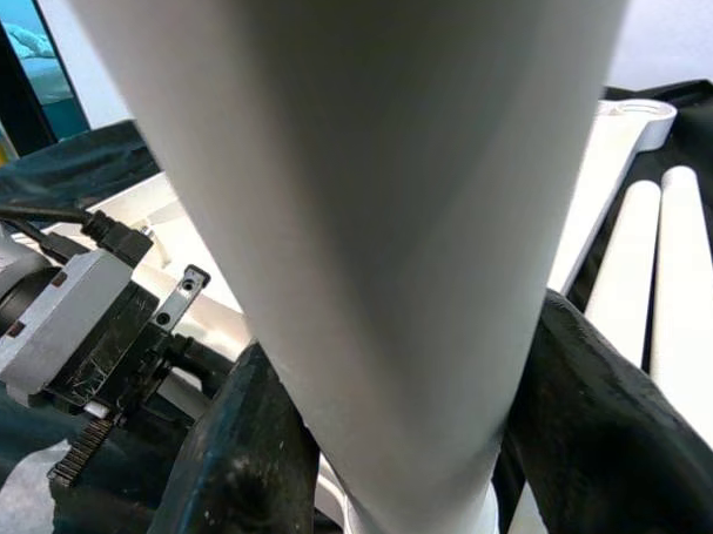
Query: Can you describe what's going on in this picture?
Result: A thick, pale tube fills the middle of the view, with a dark gripper finger on either side of it. Smooth white parts, including two rods side by side, lie on dark material to the right. On the left there is a grey and black mechanical device with cables plugged in.
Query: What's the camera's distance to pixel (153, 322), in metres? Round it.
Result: 0.19
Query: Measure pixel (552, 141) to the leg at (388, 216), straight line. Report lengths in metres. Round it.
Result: 0.02
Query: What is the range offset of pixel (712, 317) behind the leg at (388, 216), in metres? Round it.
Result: 0.18
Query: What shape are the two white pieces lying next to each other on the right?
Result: They are long, straight rods with rounded ends.
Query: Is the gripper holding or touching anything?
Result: Yes, its two dark fingers appear to be closed around a thick white tube.
